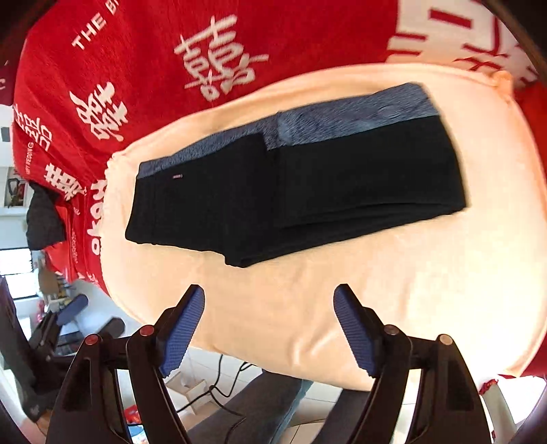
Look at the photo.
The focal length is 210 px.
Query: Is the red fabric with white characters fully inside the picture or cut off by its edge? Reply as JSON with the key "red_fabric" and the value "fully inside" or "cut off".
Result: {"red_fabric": "cut off"}
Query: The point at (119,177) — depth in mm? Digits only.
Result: 504
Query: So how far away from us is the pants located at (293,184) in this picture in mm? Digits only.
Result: 226
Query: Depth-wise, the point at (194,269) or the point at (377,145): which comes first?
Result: point at (377,145)
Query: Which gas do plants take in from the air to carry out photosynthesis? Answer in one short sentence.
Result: Plants take in carbon dioxide for photosynthesis.
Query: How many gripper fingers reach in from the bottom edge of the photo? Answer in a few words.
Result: Two gripper fingers
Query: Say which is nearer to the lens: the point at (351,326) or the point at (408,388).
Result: point at (351,326)
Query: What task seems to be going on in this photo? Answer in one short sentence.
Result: A robot seems to be folding or handling a piece of clothing.
